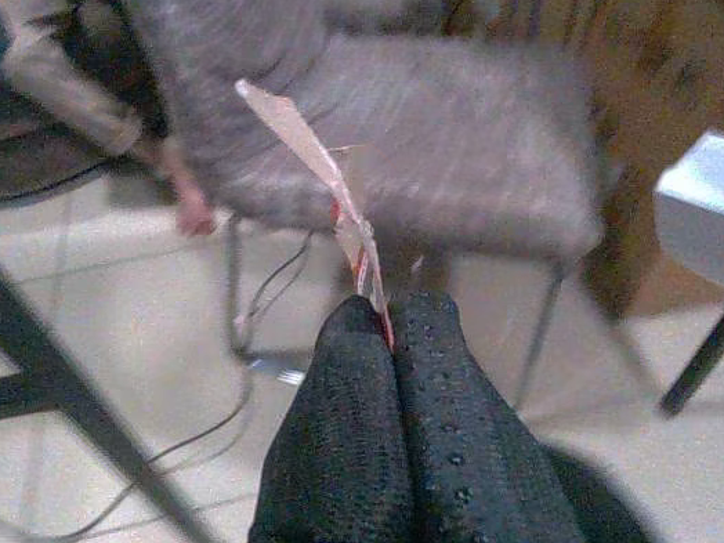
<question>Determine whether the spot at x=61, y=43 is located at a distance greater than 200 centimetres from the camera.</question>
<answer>No.</answer>
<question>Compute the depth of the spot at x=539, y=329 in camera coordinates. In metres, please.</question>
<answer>0.694 metres.</answer>
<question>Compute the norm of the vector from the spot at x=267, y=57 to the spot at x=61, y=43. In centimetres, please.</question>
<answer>49.6 centimetres.</answer>
